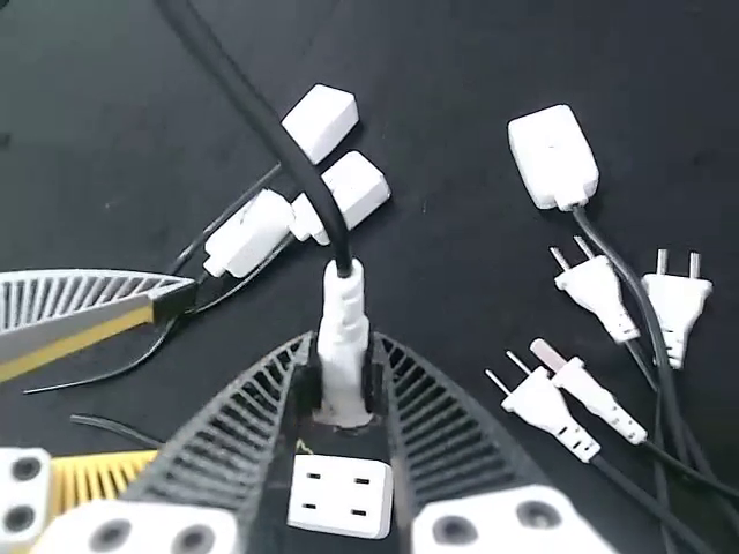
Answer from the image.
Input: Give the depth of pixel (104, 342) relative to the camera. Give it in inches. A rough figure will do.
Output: 12
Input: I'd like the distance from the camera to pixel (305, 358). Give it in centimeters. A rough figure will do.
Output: 12
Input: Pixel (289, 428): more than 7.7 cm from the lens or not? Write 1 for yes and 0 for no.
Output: 1
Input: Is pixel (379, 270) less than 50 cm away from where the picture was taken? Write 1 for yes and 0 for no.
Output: 1
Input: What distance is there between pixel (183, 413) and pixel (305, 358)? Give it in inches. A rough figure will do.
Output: 7
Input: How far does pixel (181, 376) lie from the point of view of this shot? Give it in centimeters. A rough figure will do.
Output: 28
